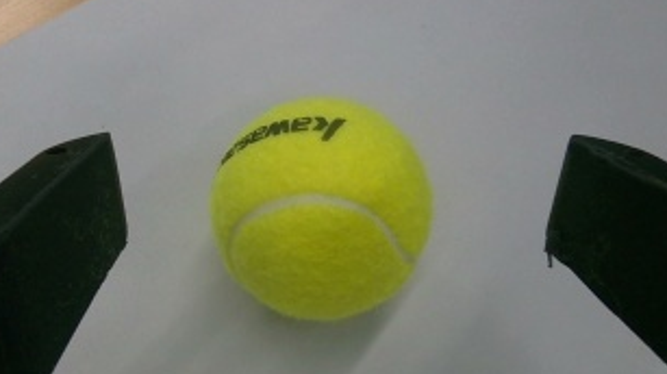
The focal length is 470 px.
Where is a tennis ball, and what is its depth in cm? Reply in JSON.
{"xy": [320, 196], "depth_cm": 11.5}
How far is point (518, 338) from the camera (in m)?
0.169
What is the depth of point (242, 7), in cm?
22.1
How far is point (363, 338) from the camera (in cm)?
16.2
